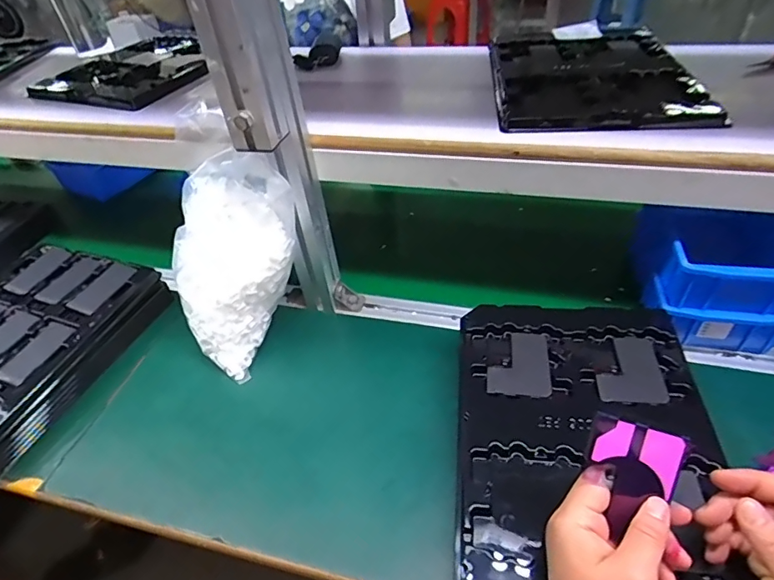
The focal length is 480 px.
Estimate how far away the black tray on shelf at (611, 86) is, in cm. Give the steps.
Edges: (497, 115), (727, 110)
Physical span ≈ 27.7 cm
Span in pixels = √((727 − 497)² + (115 − 110)²) = 230 px
Depth = focal length × physical span ÷ span in pixels = 480 × 27.7 ÷ 230 = 57.8 cm
